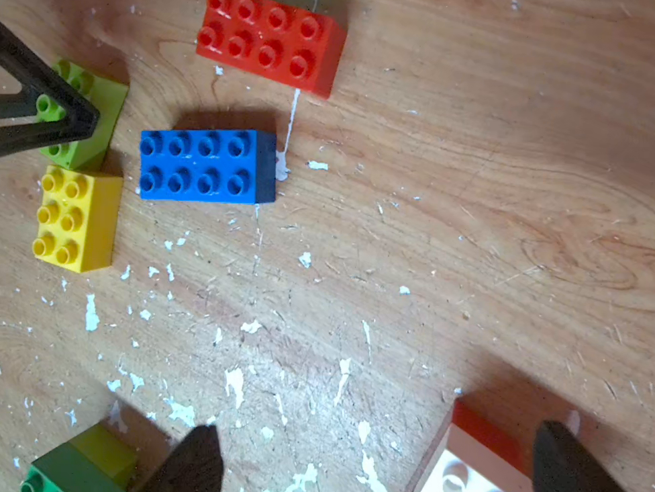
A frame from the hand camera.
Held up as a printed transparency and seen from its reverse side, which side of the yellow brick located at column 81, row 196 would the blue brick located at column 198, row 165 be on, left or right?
left

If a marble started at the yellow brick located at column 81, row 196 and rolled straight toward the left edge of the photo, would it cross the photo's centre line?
no

